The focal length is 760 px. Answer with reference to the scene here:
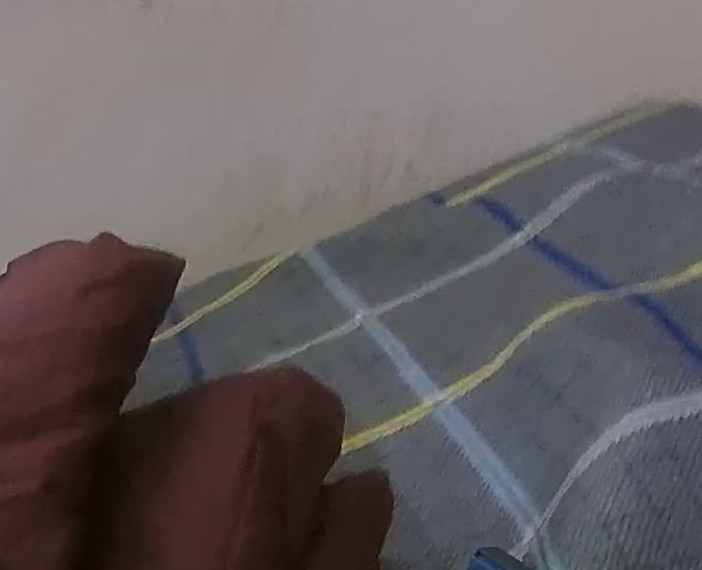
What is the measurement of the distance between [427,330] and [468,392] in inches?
2.72

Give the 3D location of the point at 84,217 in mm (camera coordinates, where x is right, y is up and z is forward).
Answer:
(-212, 58, 608)

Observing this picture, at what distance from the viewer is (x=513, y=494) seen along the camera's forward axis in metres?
0.255

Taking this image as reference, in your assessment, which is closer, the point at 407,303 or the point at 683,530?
the point at 683,530

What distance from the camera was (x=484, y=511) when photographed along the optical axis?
0.833 ft

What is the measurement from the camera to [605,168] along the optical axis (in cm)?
47.1

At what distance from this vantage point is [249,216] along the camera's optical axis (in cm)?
63.6

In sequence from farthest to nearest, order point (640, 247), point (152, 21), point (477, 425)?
point (152, 21) → point (640, 247) → point (477, 425)

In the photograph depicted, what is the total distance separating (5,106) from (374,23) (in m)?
0.300

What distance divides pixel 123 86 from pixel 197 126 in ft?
0.220

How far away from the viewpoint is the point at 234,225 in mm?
636

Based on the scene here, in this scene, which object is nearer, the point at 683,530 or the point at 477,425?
the point at 683,530

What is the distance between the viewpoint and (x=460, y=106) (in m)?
0.650

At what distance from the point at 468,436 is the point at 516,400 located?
25mm

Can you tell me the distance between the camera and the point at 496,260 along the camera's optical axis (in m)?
0.425

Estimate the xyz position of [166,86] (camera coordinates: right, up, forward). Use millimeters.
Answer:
(-140, 159, 595)

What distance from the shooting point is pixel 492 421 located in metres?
0.297

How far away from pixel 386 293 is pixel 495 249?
0.217ft

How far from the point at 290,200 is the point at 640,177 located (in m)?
0.299

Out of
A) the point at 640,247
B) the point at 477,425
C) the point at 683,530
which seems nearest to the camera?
the point at 683,530

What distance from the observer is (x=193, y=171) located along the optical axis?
24.31 inches

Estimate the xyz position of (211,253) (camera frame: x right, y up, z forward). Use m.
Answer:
(-0.114, 0.026, 0.638)

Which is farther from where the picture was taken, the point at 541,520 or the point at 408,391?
the point at 408,391
